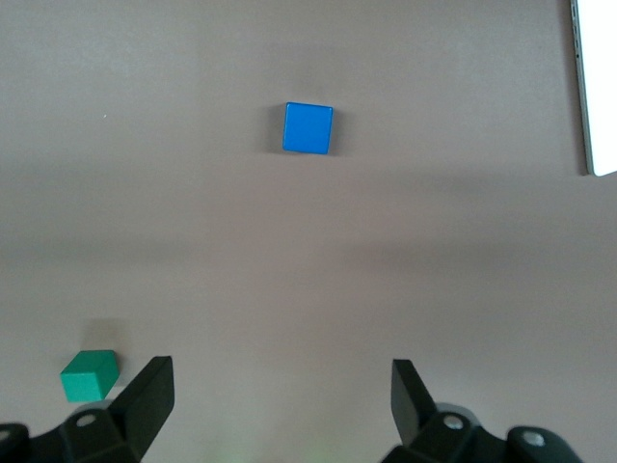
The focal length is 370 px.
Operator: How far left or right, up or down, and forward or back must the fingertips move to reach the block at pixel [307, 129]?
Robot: 0.9 centimeters to the right, 14.1 centimeters up and 25.0 centimeters forward.
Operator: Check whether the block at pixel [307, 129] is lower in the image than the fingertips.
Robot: No.
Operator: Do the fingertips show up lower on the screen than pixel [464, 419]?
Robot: No.
